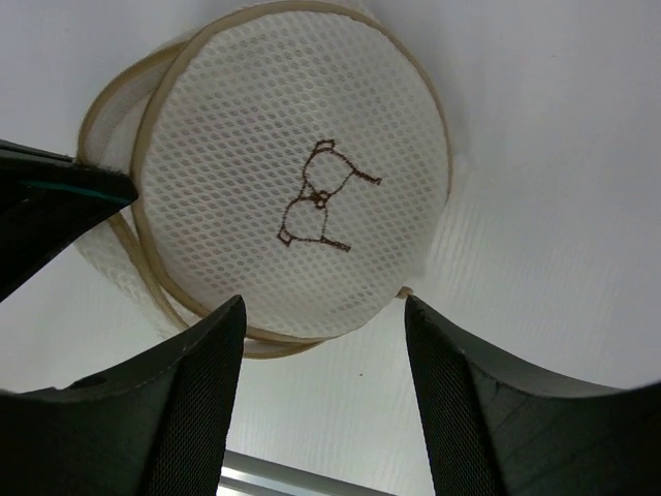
Find the small brown line drawing. Give the pixel, then the depth in centimetres.
(315,198), 19.7 centimeters

